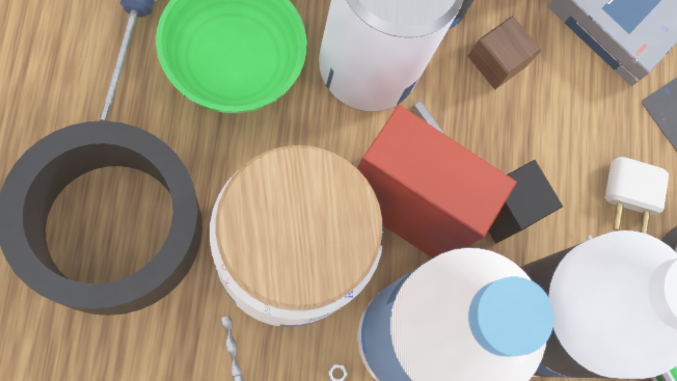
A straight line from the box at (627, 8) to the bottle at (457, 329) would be 12.0 inches long.
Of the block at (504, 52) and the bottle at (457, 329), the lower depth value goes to the bottle.
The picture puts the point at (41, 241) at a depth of 17.3 inches.
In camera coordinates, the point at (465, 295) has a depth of 12.2 inches.
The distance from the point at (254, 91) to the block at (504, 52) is 6.3 inches.
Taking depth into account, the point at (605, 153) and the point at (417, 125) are 7.1 inches apart.
